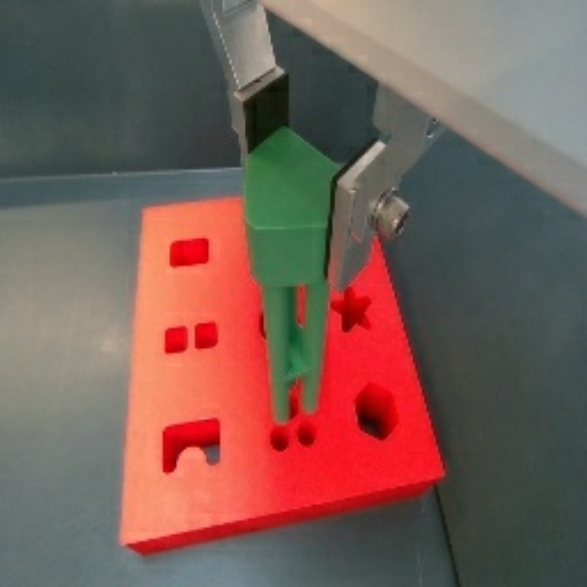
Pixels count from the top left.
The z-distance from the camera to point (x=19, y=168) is 0.43 m.
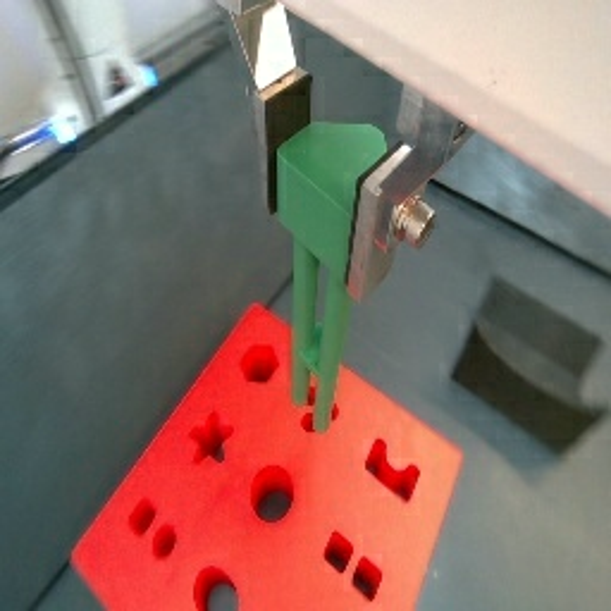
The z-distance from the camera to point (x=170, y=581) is 0.28 m.
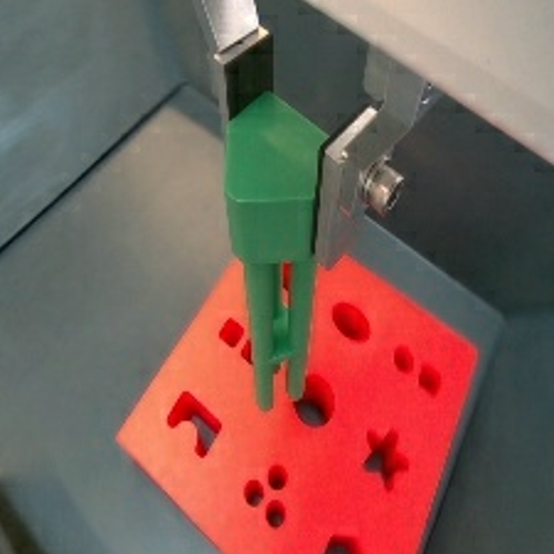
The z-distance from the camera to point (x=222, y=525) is 0.29 m.
